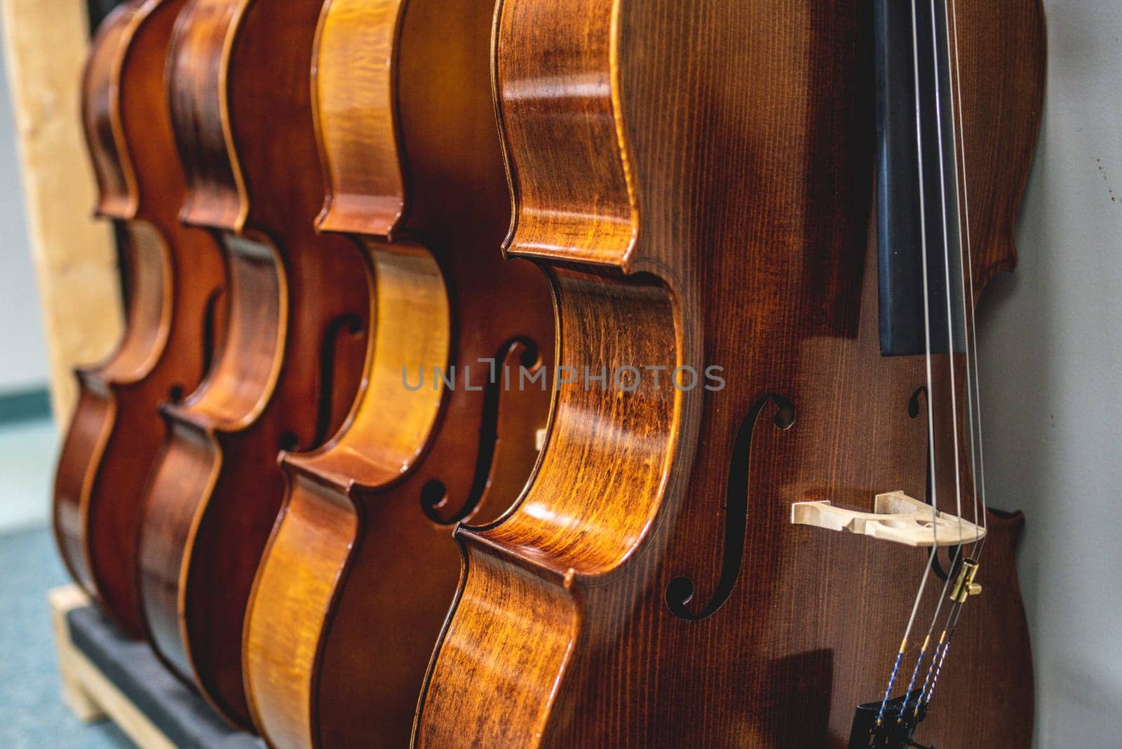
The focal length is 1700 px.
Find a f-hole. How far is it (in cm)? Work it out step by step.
Pixel: (733, 511)
Endpoints: (693, 619), (775, 395)
Size in pixels = √((775 - 693)² + (619 - 395)²) = 239 px
Physical size ≈ 13.5 cm
Distance = focal length · physical size / size in pixels = 1700 · 13.5 / 239 = 96.0 cm
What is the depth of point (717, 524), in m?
0.953
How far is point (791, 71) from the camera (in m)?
0.946
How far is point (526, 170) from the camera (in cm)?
97.2
